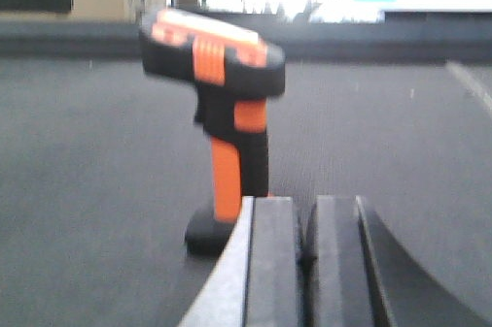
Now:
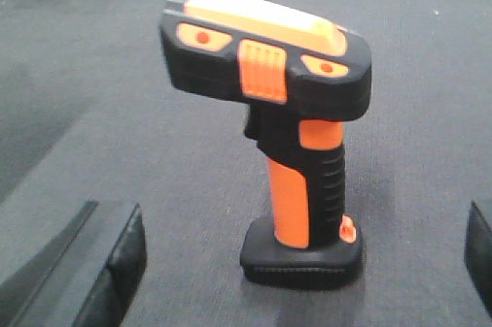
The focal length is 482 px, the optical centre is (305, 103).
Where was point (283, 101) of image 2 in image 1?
[222, 83]
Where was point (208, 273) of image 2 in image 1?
[156, 252]
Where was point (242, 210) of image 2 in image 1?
[187, 213]
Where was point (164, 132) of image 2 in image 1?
[120, 166]
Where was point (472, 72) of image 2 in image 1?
[381, 124]
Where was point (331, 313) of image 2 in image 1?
hidden
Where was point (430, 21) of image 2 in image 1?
[351, 92]
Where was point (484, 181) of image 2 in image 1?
[383, 191]
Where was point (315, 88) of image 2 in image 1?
[244, 73]
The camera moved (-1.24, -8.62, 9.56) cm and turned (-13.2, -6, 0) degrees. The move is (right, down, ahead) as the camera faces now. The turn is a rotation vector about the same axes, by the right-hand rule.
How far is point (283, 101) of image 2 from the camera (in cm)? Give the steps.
In image 1: (222, 83)
Lens distortion: small
Without the rotation = (222, 83) rotated by (13.2, 6, 0) degrees = (271, -30)
Shift in y = -30 - 101 = -131 px
Pixels from centre = -30 - 103 = -133 px
Depth = (focal length * move down - pixels from centre * move ahead) / shift = (482 * (-8.62) - (-133) * 9.56) / (-131) = (-4154.84 - (-1271.48)) / (-131) = -2883.36 / (-131) = 22.0 cm
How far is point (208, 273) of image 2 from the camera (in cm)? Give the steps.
In image 1: (156, 252)
Lens distortion: small
Without the rotation = (156, 252) rotated by (13.2, 6, 0) degrees = (215, 134)
Shift in y = 134 - 273 = -139 px
Pixels from centre = 134 - 103 = 31 px
Depth = (focal length * move down - pixels from centre * move ahead) / shift = (482 * (-8.62) - 31 * 9.56) / (-139) = (-4154.84 - 296.36) / (-139) = -4451.2 / (-139) = 32.0 cm
